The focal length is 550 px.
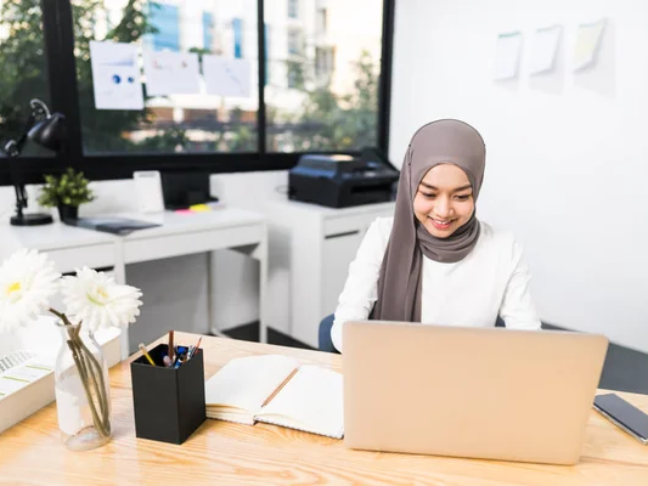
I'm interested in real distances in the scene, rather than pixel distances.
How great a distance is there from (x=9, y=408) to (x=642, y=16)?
2853 mm

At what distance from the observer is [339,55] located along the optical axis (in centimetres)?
352

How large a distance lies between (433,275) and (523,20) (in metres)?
2.09

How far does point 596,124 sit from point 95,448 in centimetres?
268

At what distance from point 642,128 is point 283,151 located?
1864mm

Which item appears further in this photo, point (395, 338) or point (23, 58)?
point (23, 58)

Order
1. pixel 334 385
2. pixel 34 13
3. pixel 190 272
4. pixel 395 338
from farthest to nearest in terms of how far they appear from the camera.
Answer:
pixel 190 272 → pixel 34 13 → pixel 334 385 → pixel 395 338

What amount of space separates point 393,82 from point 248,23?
43.2 inches

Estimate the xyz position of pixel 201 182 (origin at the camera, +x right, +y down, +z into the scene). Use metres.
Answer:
(-0.61, -0.30, 2.74)

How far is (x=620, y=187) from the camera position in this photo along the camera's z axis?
105 inches

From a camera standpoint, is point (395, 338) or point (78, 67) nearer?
point (395, 338)

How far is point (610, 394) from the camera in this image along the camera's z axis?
105 cm

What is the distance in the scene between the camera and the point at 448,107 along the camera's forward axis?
335cm

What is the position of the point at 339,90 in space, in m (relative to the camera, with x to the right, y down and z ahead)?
(0.10, -0.99, 3.55)

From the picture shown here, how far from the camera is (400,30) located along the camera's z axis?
3564 millimetres

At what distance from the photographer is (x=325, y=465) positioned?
834 mm

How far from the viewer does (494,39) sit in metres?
3.07

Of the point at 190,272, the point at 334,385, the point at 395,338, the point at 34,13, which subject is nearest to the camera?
the point at 395,338

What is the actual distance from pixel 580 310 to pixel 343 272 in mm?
1276

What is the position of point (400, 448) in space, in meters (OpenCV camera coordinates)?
(0.12, 0.32, 0.85)

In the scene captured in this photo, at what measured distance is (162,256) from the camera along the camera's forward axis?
2.20 metres

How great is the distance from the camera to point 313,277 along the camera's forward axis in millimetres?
2838

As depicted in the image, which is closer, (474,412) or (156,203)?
(474,412)
